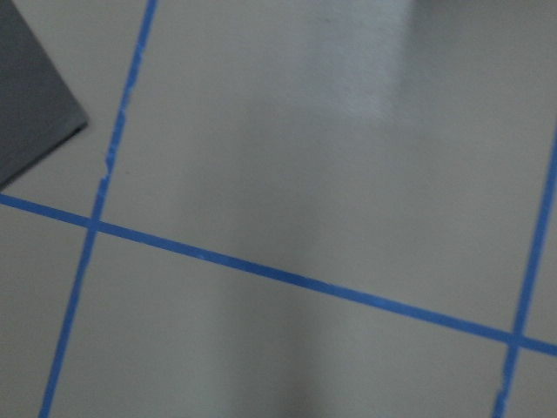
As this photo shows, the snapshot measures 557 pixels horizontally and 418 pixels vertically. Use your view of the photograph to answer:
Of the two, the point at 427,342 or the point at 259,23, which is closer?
the point at 427,342

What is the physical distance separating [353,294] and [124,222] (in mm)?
228

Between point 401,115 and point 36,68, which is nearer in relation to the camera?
point 401,115

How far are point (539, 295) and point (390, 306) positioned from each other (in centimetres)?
13.0

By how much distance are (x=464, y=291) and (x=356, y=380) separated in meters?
0.126

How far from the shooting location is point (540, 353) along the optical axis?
1.155ft

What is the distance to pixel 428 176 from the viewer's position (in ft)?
1.203

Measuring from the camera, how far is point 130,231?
1.275ft

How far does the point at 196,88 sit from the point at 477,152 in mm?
269

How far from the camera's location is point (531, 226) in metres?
0.357

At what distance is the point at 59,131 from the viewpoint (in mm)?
400

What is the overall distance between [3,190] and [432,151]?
418mm

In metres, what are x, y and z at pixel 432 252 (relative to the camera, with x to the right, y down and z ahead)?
(0.138, 0.040, 0.363)

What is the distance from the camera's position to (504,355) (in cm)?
35.4

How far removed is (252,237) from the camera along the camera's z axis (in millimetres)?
378

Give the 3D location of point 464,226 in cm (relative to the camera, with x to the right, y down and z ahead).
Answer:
(16.6, 1.7, 36.2)

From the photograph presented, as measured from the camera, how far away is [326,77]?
0.379 metres

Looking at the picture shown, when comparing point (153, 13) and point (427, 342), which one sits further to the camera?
point (153, 13)

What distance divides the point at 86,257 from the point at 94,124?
13.0 cm

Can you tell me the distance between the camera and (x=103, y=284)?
0.389m

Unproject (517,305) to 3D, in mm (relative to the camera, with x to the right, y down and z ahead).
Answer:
(210, 86, 355)
